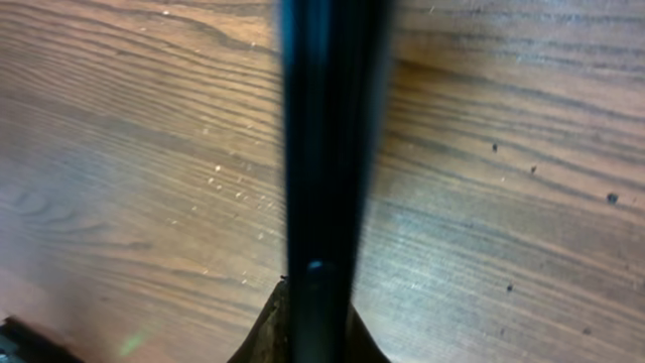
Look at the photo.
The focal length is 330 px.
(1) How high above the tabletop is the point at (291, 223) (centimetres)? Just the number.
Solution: 0.0
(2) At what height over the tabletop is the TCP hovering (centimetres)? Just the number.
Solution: 8.0
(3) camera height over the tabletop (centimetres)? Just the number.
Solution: 15.1
